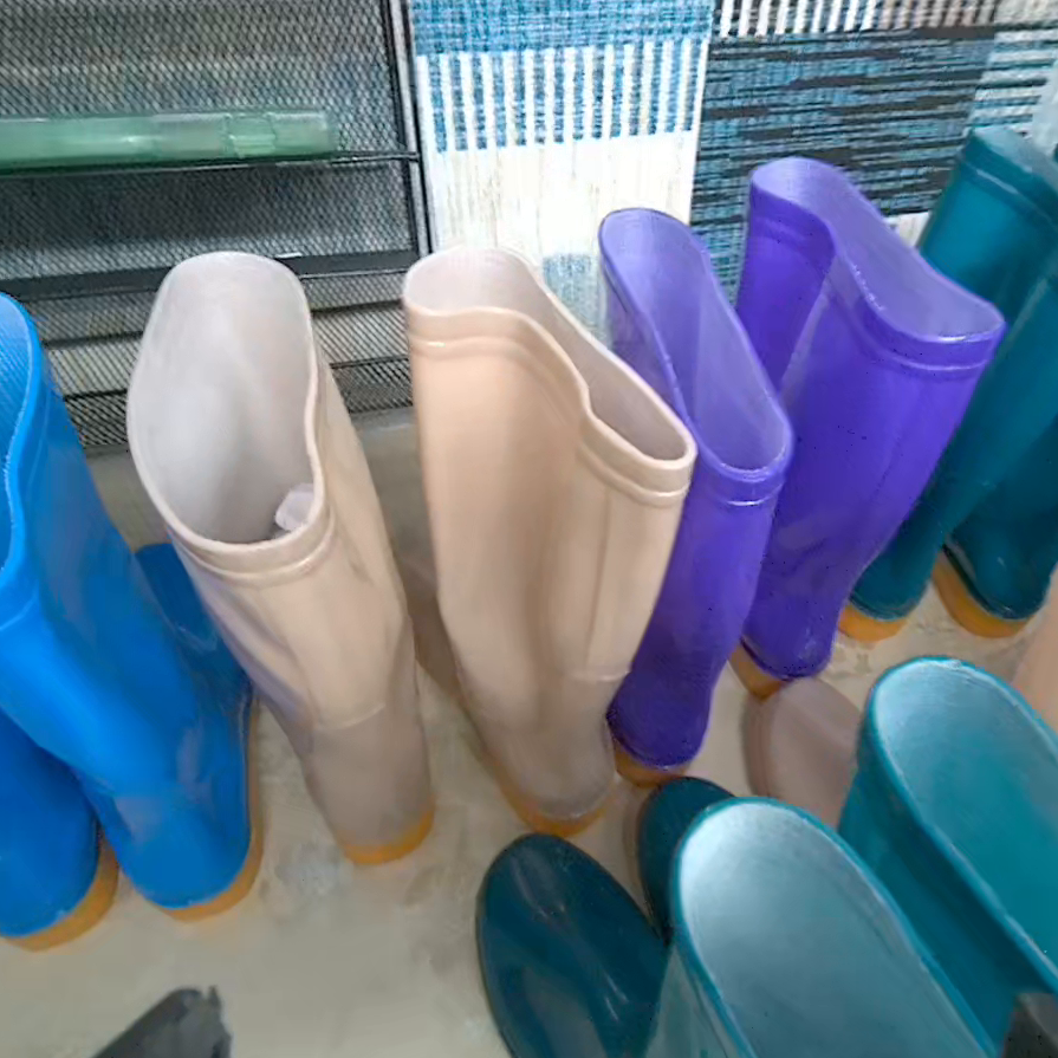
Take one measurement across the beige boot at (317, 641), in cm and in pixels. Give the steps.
Actual size: about 28.9 cm
Endpoints: (177, 266), (398, 855)
Size in pixels = sqrt((398 - 177)^2 + (855 - 266)^2) = 629 px
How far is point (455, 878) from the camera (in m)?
0.44
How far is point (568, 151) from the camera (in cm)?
61.4
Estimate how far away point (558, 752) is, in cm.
40.0
